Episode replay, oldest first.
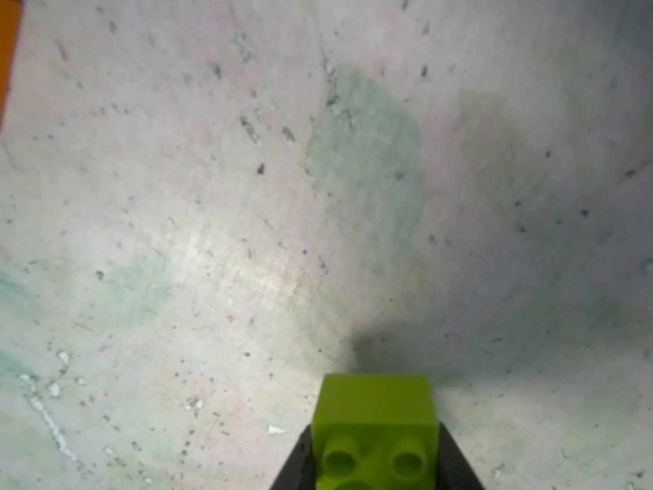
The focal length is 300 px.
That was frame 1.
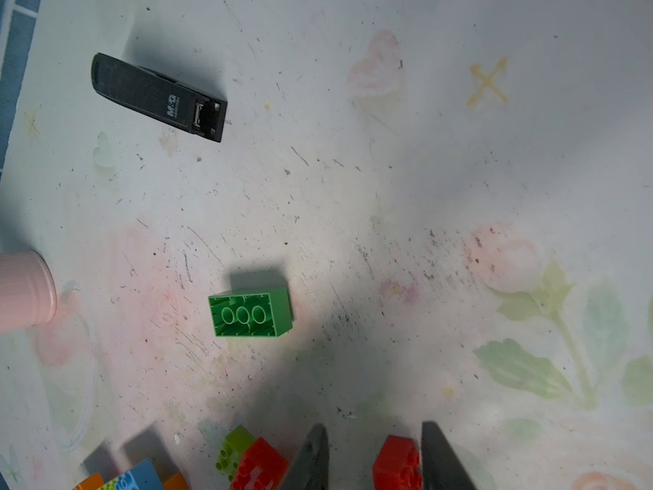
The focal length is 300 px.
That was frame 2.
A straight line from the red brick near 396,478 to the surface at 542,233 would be 165 millimeters long.
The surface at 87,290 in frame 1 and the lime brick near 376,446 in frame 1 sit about 101 millimeters from each other.
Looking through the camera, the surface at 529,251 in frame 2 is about 157 millimeters away.
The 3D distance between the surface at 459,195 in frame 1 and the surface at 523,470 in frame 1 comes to 110 millimeters.
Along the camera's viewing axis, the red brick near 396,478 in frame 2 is 181 millimeters out.
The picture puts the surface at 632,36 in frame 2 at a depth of 127 millimeters.
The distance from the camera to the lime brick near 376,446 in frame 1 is 75 millimeters.
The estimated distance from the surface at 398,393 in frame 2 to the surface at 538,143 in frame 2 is 173 millimeters.
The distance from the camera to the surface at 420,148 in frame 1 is 79 millimeters.
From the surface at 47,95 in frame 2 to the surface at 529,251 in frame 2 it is 519 millimeters.
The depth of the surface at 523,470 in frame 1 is 108 millimeters.
